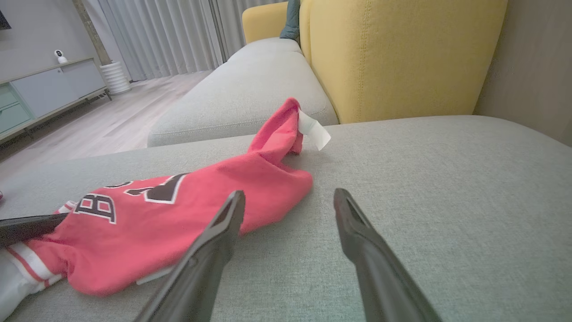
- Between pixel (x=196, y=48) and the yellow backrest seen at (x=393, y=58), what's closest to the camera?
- the yellow backrest seen at (x=393, y=58)
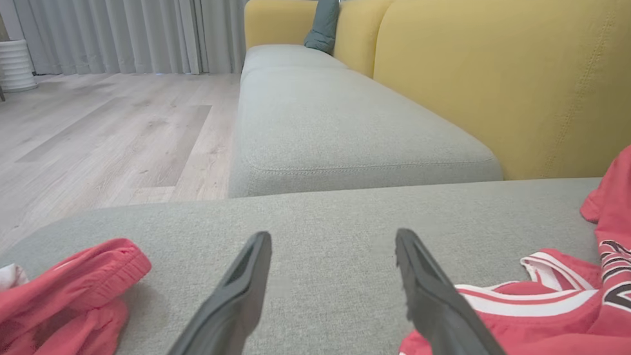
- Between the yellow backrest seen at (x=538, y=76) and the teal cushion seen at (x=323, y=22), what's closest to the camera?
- the yellow backrest
